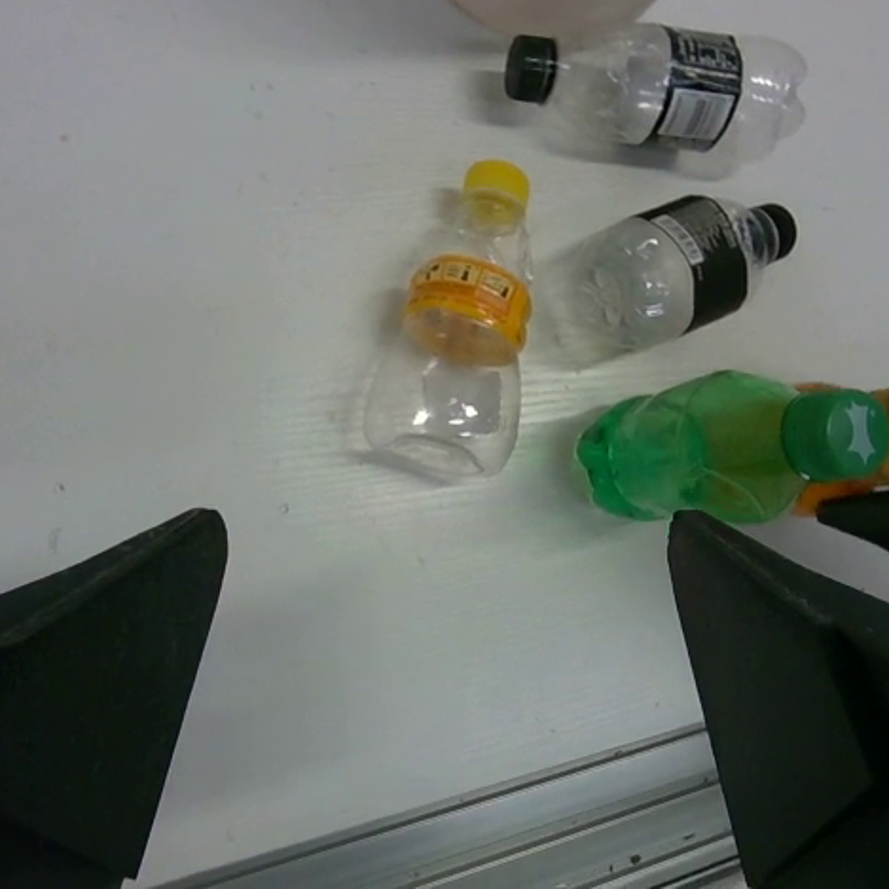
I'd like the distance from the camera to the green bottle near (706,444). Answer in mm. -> 283 mm
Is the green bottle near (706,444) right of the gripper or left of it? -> right
